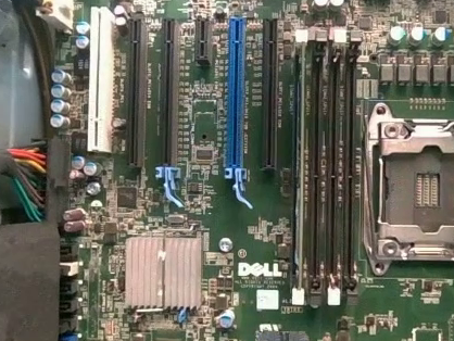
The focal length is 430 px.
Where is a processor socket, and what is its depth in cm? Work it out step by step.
Position in the image: (428, 187)
Endpoints: (428, 260), (430, 119)
Apparent size = √((430 − 428)² + (260 − 119)²) = 141 px
Physical size ≈ 8.4 cm
Distance = focal length × physical size ÷ apparent size = 430 × 8.4 ÷ 141 = 25.6 cm
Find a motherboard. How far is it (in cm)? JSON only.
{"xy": [275, 241], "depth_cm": 26.2}
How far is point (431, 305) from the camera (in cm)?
25.8
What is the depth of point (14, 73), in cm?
24.1
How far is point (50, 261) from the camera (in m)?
0.231
